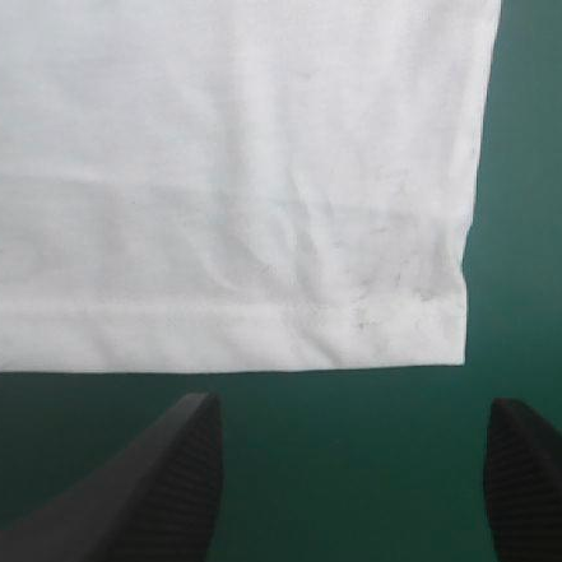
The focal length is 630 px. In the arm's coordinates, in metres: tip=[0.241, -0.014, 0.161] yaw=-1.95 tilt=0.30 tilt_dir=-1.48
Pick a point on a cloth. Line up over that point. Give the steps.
Cloth: pixel (191, 185)
Where the gripper would land: (280, 317)
Gap right in the picture ≈ -0.026 m
Gap up in the picture ≈ 0.042 m
Picture right, in the arm's axes = (cos(yaw), sin(yaw)) = (cos(-1.95), sin(-1.95)) = (-0.370, -0.929)
Picture up, in the arm's axes = (-sin(yaw), cos(yaw)) = (0.929, -0.370)
Move = gap right × picture right + gap up × picture up = -0.026 × (-0.370, -0.929) + 0.042 × (0.929, -0.370) = (0.049, 0.009) m
Target = tip + move = (0.241, -0.014) + (0.049, 0.009) = (0.290, -0.005) m
Length of the move = √(0.049² + 0.009²) = 0.050 m
Lined up already (within 0.02 m)? 0.050 ≥ 0.02, so no
